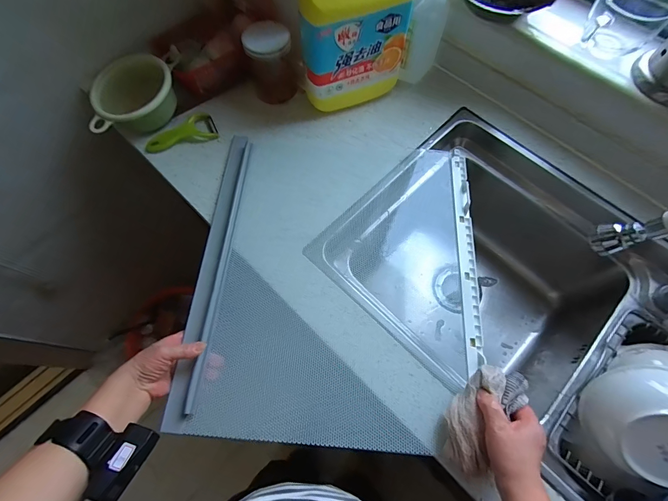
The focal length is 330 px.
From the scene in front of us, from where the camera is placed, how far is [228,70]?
2.128ft

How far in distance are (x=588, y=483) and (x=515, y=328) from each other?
0.312m

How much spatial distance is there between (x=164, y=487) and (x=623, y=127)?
139.8 cm

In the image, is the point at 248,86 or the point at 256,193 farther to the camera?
the point at 248,86

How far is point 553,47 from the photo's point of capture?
22.56 inches

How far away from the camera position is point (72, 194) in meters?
0.813

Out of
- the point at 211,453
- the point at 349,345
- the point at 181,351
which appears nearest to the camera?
the point at 181,351

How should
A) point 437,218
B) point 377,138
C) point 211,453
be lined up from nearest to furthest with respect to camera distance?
point 377,138, point 437,218, point 211,453

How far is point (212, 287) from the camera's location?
498 millimetres

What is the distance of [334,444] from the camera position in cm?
43.2

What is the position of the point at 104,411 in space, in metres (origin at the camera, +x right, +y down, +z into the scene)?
(-0.252, 0.178, 0.365)

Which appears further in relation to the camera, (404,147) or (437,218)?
(437,218)

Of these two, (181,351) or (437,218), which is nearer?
(181,351)

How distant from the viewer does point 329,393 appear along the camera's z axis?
0.464m

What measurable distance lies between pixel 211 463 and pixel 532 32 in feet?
4.380

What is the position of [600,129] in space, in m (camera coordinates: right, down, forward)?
(0.476, -0.217, 0.593)

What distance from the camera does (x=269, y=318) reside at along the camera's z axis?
496 millimetres

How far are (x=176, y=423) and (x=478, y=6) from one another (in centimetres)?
79.6

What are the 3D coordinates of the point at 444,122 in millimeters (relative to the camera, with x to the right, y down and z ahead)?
(213, -247, 640)

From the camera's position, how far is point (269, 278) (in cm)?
51.6

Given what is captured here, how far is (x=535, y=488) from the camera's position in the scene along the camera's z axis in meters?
0.337

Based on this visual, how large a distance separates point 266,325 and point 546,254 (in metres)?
0.656

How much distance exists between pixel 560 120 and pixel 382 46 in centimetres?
37.0
